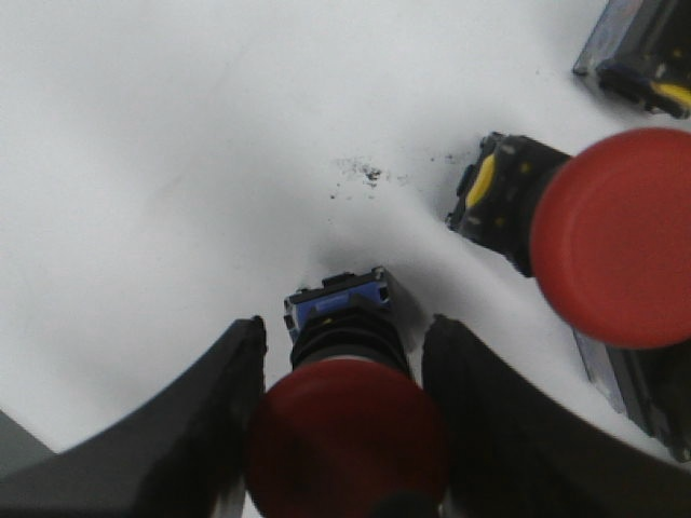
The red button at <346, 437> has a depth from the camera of 9 cm.
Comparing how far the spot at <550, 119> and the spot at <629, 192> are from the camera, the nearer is the spot at <629, 192>.
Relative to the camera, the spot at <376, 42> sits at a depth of 16 cm.
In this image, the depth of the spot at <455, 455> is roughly 10 cm.
